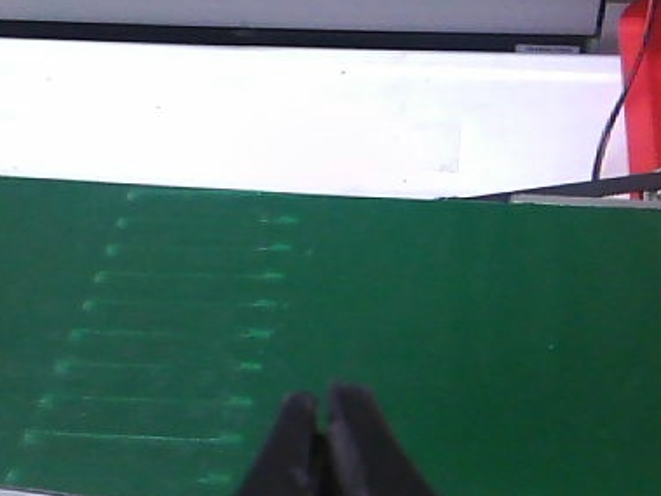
Input: the camera and the spot at (204, 70) more than 0.4 m apart? (Y/N)
Output: Y
Input: Compared with the spot at (286, 268), is the spot at (293, 149) farther from the camera? (Y/N)
Output: Y
Input: Find the real distance, not the image one, between the spot at (204, 70) and the spot at (170, 168). Measure in meters.
Output: 0.090 m or so.
Input: Could you estimate how far the spot at (170, 168) is from the camera? Measure in meters.
Output: The depth is 0.503 m.
Input: How far is the spot at (49, 20) from me, looking through this camera? Measure in meters.
Output: Around 0.597 m.
